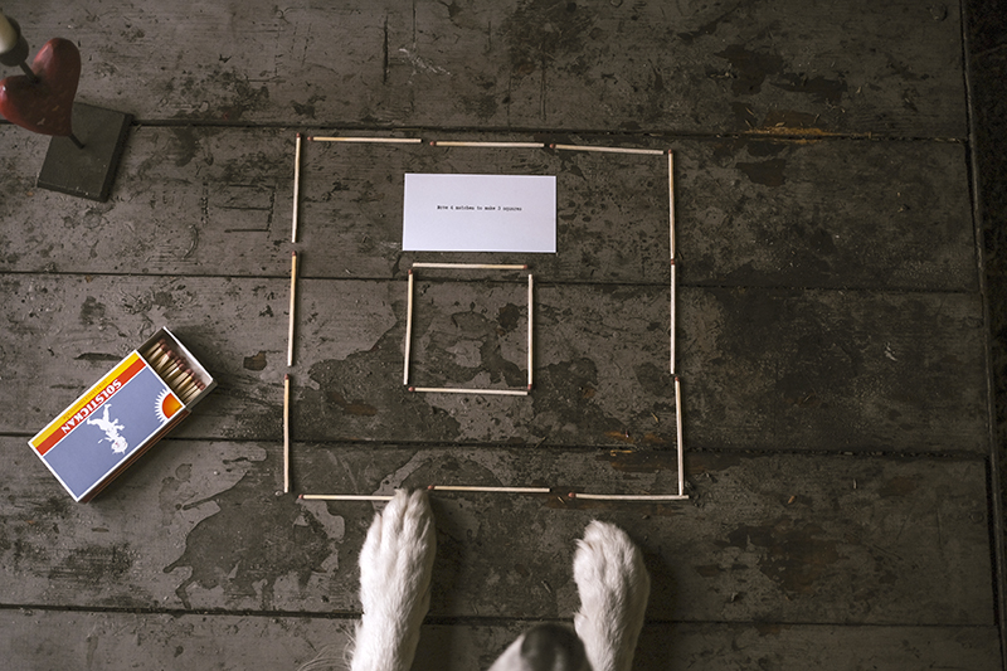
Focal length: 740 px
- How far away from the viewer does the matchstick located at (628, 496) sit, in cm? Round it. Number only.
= 56
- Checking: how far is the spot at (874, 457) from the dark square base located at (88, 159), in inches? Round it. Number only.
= 26
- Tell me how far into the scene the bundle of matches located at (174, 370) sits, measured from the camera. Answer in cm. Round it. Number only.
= 56
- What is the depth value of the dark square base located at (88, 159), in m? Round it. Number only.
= 0.59
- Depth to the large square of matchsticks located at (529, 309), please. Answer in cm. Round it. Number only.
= 57
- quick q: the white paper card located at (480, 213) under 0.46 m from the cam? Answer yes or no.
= No.
